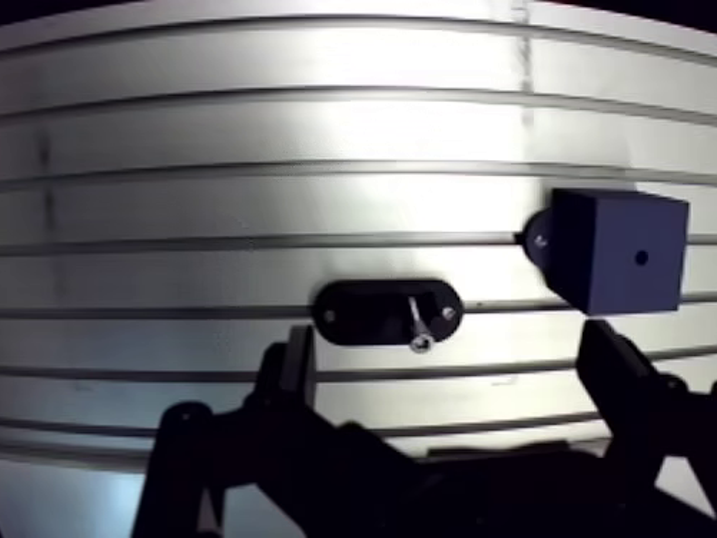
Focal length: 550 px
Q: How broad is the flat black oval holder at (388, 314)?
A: roughly 1.8 in
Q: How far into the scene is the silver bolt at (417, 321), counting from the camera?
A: roughly 14.3 in
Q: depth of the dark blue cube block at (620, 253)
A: roughly 12.3 in
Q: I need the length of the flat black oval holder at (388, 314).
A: roughly 4.1 in
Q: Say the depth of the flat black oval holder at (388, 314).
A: roughly 14.5 in
